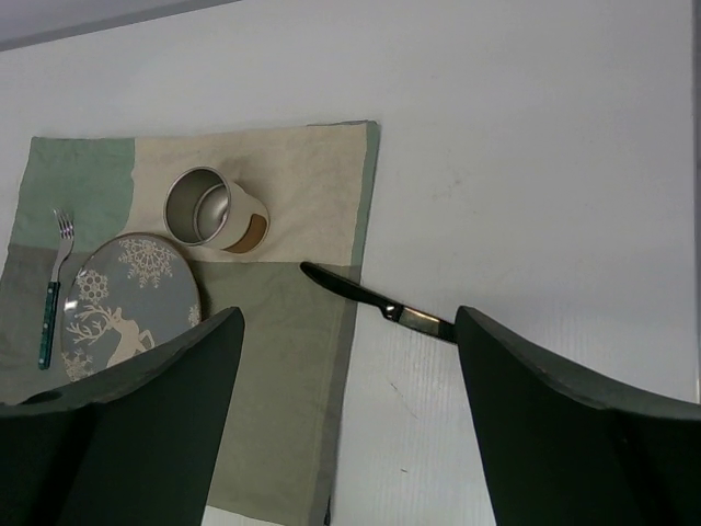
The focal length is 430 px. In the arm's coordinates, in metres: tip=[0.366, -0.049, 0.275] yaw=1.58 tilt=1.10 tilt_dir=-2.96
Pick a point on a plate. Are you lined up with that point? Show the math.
Plate: pixel (133, 300)
Where the gripper would land if it went straight down: (441, 337)
Gap right in the picture ≈ -0.365 m
Gap up in the picture ≈ 0.047 m
Picture right, in the arm's axes = (cos(yaw), sin(yaw)) = (cos(1.58), sin(1.58)) = (-0.009, 1.000)
Picture up, in the arm's axes = (-sin(yaw), cos(yaw)) = (-1.000, -0.009)
Move = gap right × picture right + gap up × picture up = -0.365 × (-0.009, 1.000) + 0.047 × (-1.000, -0.009) = (-0.044, -0.365) m
Goal = tip + move = (0.366, -0.049) + (-0.044, -0.365) = (0.322, -0.414) m
Length of the move = √((-0.044)² + (-0.365)²) = 0.368 m
Lined up (within 0.02 m)? 0.368 ≥ 0.02, so no
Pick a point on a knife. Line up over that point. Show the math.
Knife: pixel (398, 312)
Where the gripper would land if it went straight down: (441, 337)
Gap right in the picture ≈ -0.040 m
Gap up in the picture ≈ 0.023 m
Picture right, in the arm's axes = (cos(yaw), sin(yaw)) = (cos(1.58), sin(1.58)) = (-0.009, 1.000)
Picture up, in the arm's axes = (-sin(yaw), cos(yaw)) = (-1.000, -0.009)
Move = gap right × picture right + gap up × picture up = -0.040 × (-0.009, 1.000) + 0.023 × (-1.000, -0.009) = (-0.023, -0.040) m
Goal = tip + move = (0.366, -0.049) + (-0.023, -0.040) = (0.343, -0.089) m
Length of the move = √((-0.023)² + (-0.040)²) = 0.046 m
Lined up before the move (within 0.02 m)? 0.046 ≥ 0.02, so no
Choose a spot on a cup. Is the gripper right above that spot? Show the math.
Cup: pixel (210, 213)
Where the gripper would land if it went straight down: (441, 337)
Gap right in the picture ≈ -0.237 m
Gap up in the picture ≈ 0.135 m
Picture right, in the arm's axes = (cos(yaw), sin(yaw)) = (cos(1.58), sin(1.58)) = (-0.009, 1.000)
Picture up, in the arm's axes = (-sin(yaw), cos(yaw)) = (-1.000, -0.009)
Move = gap right × picture right + gap up × picture up = -0.237 × (-0.009, 1.000) + 0.135 × (-1.000, -0.009) = (-0.133, -0.238) m
Goal = tip + move = (0.366, -0.049) + (-0.133, -0.238) = (0.233, -0.287) m
Length of the move = √((-0.133)² + (-0.238)²) = 0.273 m
Lined up (within 0.02 m)? 0.273 ≥ 0.02, so no
